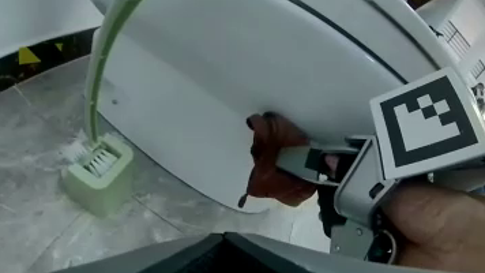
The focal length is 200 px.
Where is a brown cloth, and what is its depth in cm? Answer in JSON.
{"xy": [275, 133], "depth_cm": 22.5}
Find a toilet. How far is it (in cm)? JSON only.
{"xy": [282, 26], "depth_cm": 16.9}
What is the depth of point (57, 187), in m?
0.316
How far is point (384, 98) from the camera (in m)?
0.123
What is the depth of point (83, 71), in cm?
53.9
